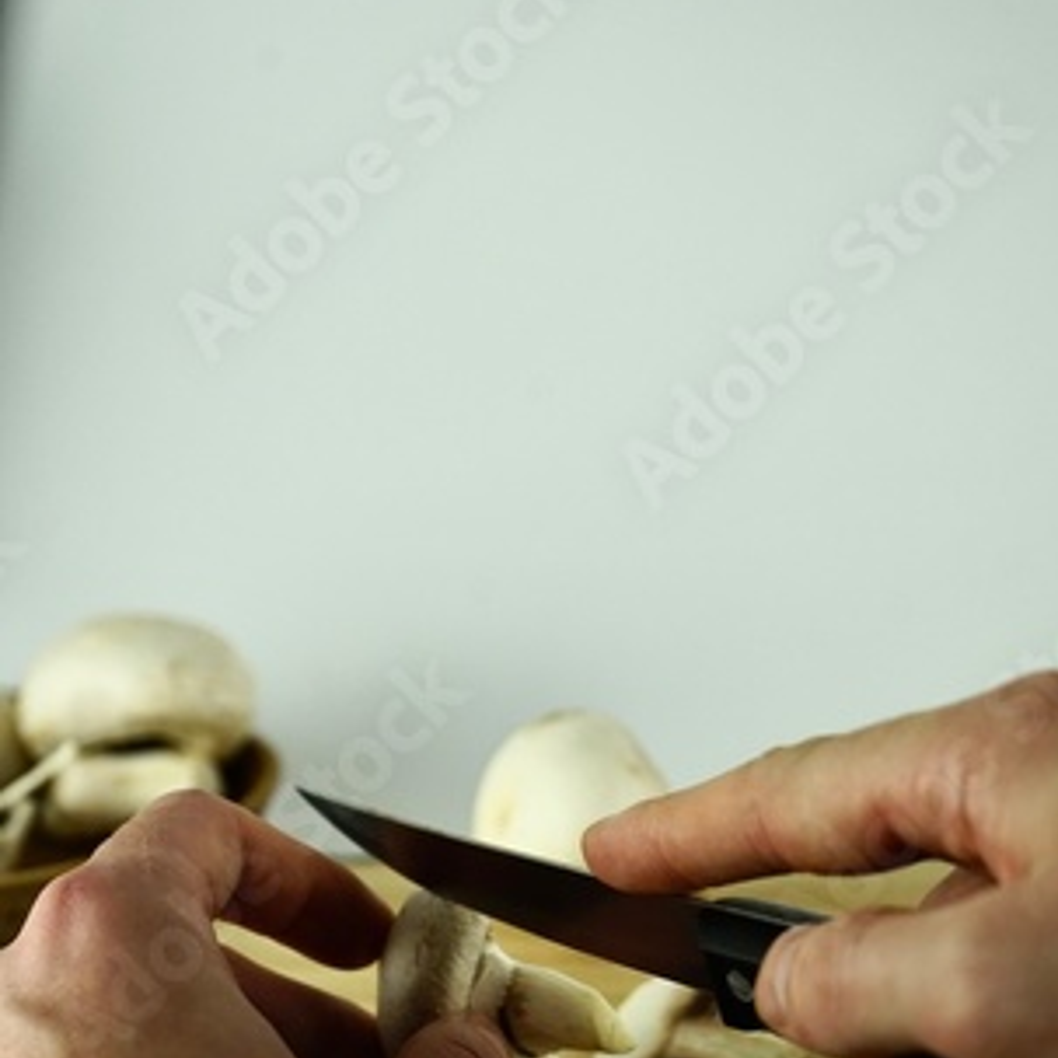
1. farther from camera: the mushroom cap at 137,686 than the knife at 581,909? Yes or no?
Yes.
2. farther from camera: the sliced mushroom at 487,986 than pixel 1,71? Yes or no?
No.
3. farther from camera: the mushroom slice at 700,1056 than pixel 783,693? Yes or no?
No.
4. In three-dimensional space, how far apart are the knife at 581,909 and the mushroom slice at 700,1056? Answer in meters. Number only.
0.063
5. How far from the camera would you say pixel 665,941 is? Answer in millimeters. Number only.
659
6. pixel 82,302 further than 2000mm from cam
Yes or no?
No.
